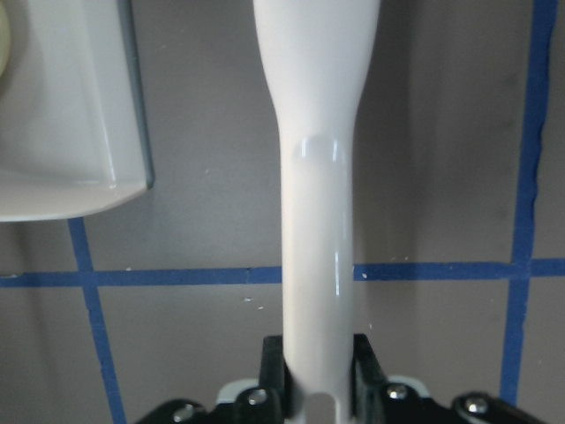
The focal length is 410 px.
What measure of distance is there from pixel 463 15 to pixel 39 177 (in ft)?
0.750

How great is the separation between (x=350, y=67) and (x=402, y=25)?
0.077 m

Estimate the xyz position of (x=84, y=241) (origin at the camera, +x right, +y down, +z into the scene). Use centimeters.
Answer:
(-11.5, 1.6, 23.7)

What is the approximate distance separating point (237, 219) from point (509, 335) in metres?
0.158

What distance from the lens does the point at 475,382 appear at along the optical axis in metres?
0.229

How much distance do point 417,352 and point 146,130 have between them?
0.190 meters

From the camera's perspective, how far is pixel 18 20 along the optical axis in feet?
0.666

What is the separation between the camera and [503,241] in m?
0.205

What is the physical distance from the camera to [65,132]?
0.709 ft

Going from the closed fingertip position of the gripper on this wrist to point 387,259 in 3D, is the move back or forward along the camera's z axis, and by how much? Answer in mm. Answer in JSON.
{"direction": "forward", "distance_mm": 55}

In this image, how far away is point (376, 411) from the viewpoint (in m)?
0.114

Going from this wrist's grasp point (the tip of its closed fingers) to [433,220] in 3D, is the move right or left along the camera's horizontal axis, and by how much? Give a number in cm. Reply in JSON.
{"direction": "right", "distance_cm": 6.4}

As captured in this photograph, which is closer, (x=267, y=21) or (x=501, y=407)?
(x=501, y=407)

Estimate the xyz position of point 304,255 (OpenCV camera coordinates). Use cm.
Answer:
(0.7, 1.3, 13.0)

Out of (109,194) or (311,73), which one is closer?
(311,73)

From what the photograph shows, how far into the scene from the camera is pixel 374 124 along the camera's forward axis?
0.197m

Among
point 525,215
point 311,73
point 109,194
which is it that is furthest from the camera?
point 109,194

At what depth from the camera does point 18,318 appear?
0.259 m

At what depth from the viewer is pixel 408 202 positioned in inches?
8.10

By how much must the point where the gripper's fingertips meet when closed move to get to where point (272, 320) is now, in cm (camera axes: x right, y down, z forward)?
(-1.9, 0.3, 7.4)

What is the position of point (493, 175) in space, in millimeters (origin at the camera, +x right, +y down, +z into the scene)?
(101, -18, 196)

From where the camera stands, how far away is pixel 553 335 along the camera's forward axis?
21.5 centimetres

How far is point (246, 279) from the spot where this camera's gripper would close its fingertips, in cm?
7.9

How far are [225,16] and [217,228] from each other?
0.106 metres

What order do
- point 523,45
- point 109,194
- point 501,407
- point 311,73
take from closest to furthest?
point 501,407
point 311,73
point 523,45
point 109,194

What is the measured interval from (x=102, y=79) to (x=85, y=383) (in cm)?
19.3
